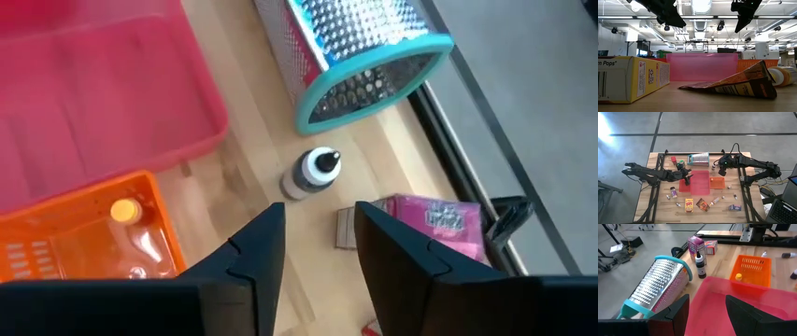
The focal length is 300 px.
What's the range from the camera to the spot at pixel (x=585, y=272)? 148.7 centimetres
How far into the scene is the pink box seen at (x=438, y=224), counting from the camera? 20.9 centimetres
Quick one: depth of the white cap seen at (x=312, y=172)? 22.9 centimetres
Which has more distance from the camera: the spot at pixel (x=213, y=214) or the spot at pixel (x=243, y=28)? the spot at pixel (x=243, y=28)
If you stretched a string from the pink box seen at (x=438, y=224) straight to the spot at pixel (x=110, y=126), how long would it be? 30.0 centimetres
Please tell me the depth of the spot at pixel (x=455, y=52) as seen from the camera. 164.6 centimetres
